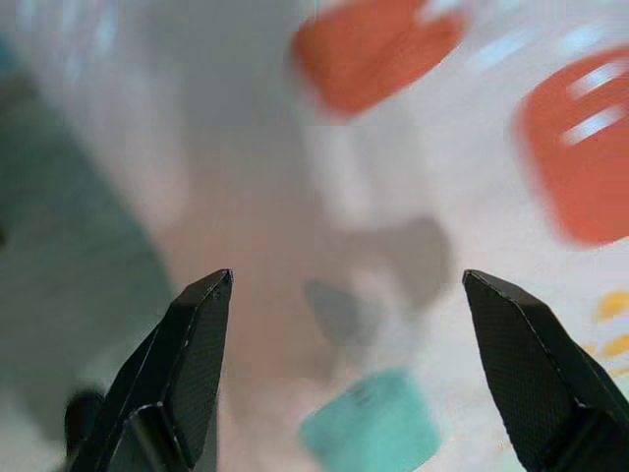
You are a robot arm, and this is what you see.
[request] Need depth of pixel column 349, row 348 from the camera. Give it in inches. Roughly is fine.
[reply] around 5 in
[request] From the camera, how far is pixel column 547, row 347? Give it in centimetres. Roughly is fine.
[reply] around 8 cm
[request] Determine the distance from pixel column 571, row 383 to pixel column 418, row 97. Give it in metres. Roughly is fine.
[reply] around 0.09 m
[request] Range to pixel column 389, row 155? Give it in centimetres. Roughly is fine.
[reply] around 13 cm
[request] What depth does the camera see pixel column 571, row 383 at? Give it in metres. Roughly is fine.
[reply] around 0.07 m
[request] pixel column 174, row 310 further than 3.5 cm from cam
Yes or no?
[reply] yes
